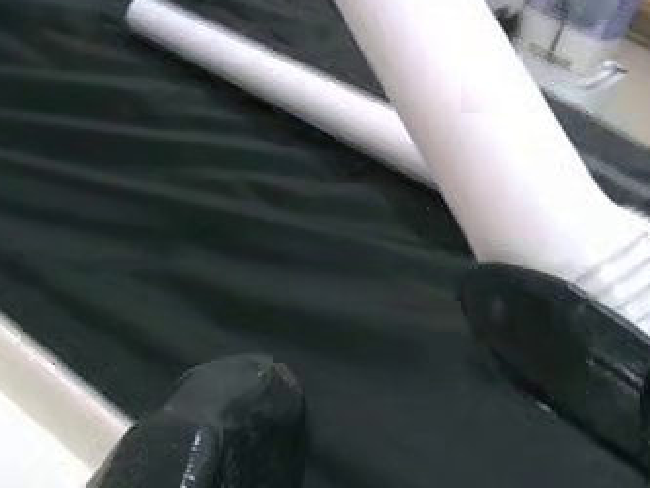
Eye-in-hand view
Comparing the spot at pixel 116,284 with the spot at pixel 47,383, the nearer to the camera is the spot at pixel 47,383.
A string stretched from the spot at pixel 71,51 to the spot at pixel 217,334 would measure 31.0 cm.
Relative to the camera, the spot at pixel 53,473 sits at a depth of 23.5 cm.
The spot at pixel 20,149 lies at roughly 43.2 cm from the camera.
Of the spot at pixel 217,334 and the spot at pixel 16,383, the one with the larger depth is the spot at pixel 217,334.
